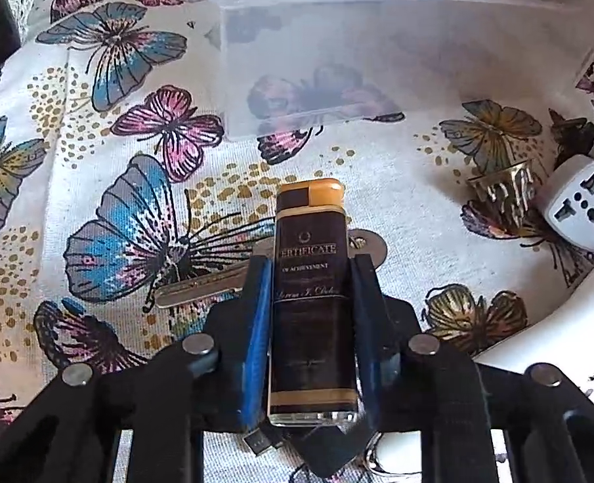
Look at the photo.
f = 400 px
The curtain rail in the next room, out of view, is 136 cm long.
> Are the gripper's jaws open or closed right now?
Closed around an object.
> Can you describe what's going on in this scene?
A black gripper with blue on one of its inner pads is holding a dark brown, lighter-shaped object with gold trim and printed lettering. Beneath it is a white cloth covered in colourful butterflies and gold speckles. A clear plastic container sits at the back, and some white and metallic items lie on the right.
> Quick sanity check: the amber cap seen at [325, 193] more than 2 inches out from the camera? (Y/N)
Y
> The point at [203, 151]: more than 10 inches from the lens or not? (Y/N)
N
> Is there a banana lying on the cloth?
No, there isn't.
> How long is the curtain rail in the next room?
The curtain rail is 136 cm long.
